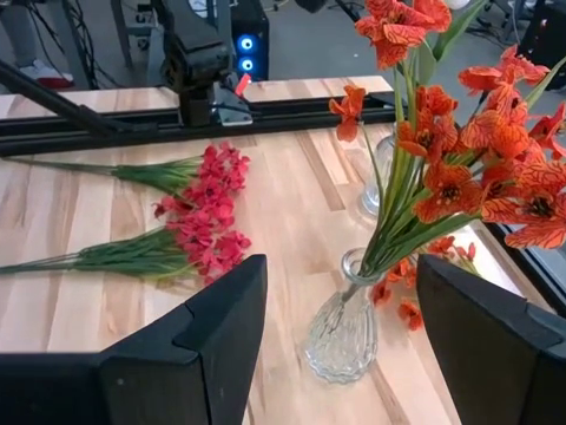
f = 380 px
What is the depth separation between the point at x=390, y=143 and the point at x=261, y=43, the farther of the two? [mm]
1583 mm
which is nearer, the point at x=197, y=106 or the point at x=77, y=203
The point at x=77, y=203
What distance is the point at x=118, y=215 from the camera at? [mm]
512 mm
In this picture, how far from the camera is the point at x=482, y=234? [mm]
501 mm
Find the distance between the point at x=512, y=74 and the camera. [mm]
181 mm
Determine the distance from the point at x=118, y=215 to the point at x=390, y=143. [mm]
360 mm
